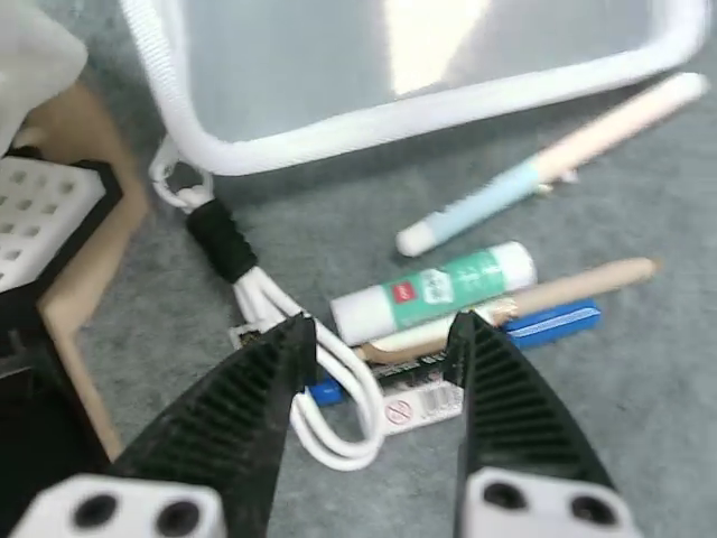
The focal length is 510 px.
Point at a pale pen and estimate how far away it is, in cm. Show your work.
Position in the image: (538, 174)
Edges: (402, 252), (704, 77)
Size in pixels = √((704 - 402)² + (252 - 77)²) = 349 px
True size ≈ 15.0 cm
Distance = focal length · true size / size in pixels = 510 · 15.0 / 349 = 21.9 cm
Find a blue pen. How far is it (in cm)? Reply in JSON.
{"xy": [555, 323], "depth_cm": 21.3}
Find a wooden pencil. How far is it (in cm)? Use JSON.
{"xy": [583, 278], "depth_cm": 21.9}
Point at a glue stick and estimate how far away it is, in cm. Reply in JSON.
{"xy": [437, 294], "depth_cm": 20.5}
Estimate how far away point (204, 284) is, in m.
0.21
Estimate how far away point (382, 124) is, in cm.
20.0
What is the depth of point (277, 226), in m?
0.21
